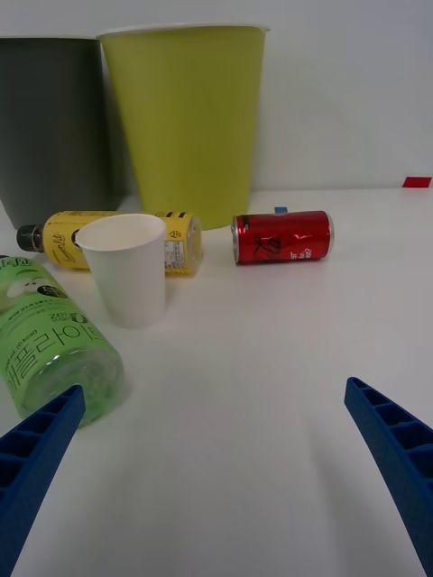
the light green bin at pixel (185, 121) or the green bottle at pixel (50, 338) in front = the green bottle
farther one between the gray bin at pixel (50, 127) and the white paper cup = the gray bin
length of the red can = 10.6 centimeters
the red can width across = 5.5 centimeters
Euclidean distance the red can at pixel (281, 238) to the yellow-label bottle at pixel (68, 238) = 22.4 centimeters
